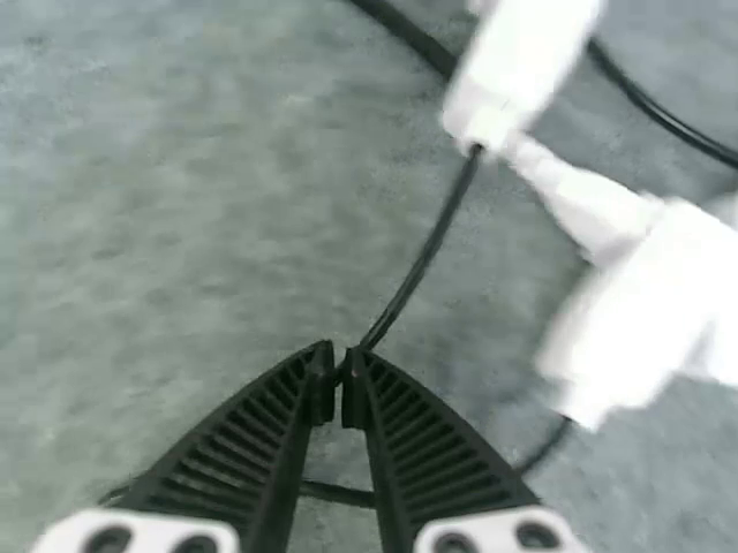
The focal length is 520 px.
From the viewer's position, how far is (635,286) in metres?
0.12

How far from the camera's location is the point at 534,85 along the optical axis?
116 mm

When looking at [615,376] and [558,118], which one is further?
[558,118]

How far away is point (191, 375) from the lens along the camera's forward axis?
134 mm

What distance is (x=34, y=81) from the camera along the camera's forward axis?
0.14 m

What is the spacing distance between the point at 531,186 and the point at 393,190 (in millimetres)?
39

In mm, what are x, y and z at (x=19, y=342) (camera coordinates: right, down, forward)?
(-91, 17, 131)

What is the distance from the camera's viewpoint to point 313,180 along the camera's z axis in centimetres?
14.1

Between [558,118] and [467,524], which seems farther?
[558,118]

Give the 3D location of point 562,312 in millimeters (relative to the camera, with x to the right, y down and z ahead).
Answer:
(50, 10, 144)

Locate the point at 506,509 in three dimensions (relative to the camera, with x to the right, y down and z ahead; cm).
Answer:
(2.0, 3.7, 8.3)

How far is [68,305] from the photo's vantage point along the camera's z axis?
0.13 metres

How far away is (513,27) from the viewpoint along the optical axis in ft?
0.38

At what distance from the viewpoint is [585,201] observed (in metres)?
0.12

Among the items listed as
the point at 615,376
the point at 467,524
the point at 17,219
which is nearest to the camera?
the point at 467,524

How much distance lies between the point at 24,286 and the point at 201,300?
44mm

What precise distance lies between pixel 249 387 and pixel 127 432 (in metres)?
0.05

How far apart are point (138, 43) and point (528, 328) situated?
13.1 centimetres

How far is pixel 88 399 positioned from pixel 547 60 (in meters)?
0.14

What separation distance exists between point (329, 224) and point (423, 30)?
62 mm

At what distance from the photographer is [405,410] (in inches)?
4.28

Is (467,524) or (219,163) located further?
(219,163)

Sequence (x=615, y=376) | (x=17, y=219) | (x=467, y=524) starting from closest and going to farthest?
(x=467, y=524) → (x=615, y=376) → (x=17, y=219)
